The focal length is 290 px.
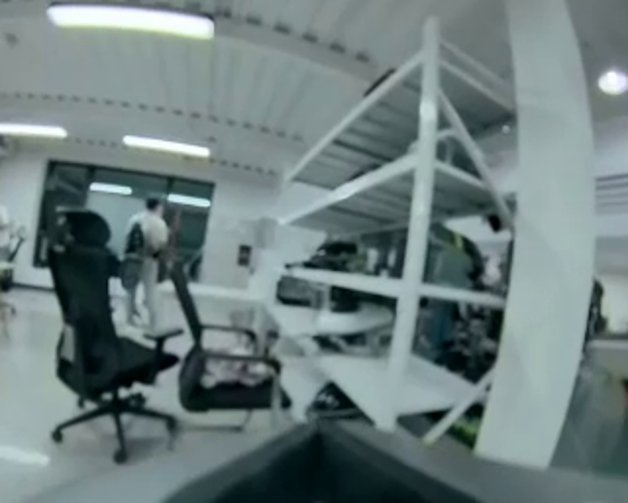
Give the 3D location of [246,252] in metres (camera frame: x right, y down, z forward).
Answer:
(-1.189, 0.009, 5.111)

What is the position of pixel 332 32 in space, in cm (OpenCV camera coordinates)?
(14.4, -172.8, 206.2)

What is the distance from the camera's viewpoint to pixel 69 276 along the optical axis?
1.08 metres

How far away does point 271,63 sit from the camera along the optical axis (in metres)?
2.56

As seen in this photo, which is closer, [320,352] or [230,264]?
[320,352]

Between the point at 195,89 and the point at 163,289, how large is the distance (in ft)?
7.85

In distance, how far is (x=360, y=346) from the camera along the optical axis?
55.43 inches

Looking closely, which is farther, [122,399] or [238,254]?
[238,254]

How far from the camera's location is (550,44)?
870mm

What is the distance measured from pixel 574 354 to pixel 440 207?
91.1 centimetres

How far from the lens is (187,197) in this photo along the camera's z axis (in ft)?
15.88

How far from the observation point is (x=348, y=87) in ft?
9.17

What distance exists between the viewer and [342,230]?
2.55 meters

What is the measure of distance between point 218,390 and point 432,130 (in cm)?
130.9

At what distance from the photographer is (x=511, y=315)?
92.5 cm

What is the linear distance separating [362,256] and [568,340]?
4.403 ft

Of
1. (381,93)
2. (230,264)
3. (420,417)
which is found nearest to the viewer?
(381,93)

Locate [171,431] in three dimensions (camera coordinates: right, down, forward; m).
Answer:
(-0.800, 0.989, 1.373)

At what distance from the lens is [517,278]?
0.93 m

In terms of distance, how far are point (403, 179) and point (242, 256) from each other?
4.28m

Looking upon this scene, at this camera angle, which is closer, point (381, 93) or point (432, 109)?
point (432, 109)

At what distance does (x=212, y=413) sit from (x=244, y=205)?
13.083ft

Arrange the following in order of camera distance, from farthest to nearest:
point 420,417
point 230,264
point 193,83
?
point 230,264 → point 193,83 → point 420,417
